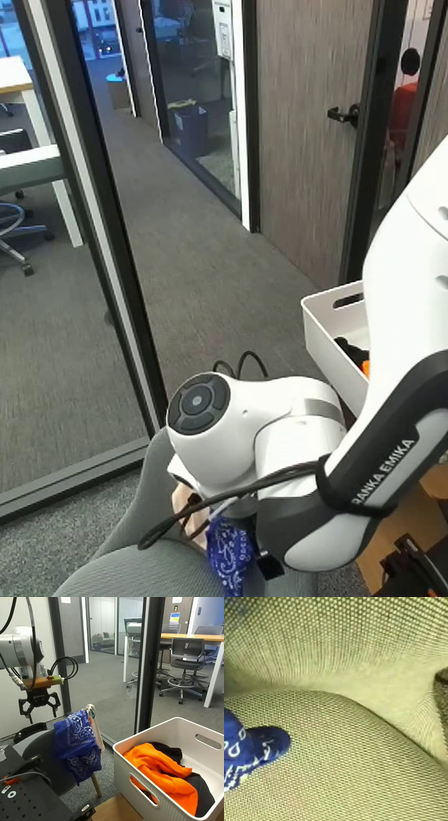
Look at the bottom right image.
[request] What distance is the spot at pixel x=280, y=663 from the camera at?
A. 24.3 centimetres
B. 45.3 centimetres
[reply] A.
[request] What distance is the spot at pixel x=247, y=608 from the camera at?
A. 10.0 centimetres
B. 5.1 centimetres
C. 19.6 centimetres
D. 2.6 centimetres
[reply] C.
[request] What distance is the chair near x=329, y=780 from the camera at?
A. 169.2 centimetres
B. 49.2 centimetres
C. 74.3 centimetres
D. 112.1 centimetres
[reply] B.
[request] What distance is the spot at pixel x=248, y=797 from the camera at?
A. 47.5 centimetres
B. 20.6 centimetres
C. 31.3 centimetres
[reply] A.
[request] What distance is the spot at pixel x=312, y=615 from the camera at?
A. 37.2 centimetres
B. 21.1 centimetres
C. 12.0 centimetres
D. 6.8 centimetres
[reply] B.
[request] What distance is the spot at pixel x=433, y=598 from the camera at?
A. 14.5 centimetres
B. 22.5 centimetres
C. 34.9 centimetres
D. 54.2 centimetres
[reply] B.
